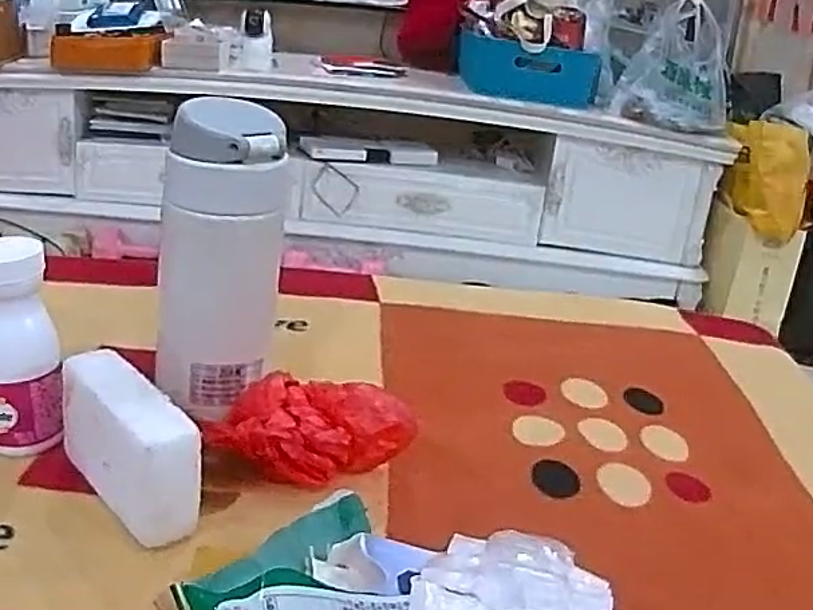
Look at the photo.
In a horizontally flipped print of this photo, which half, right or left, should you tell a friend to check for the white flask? Right.
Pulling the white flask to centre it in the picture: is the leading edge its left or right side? Right.
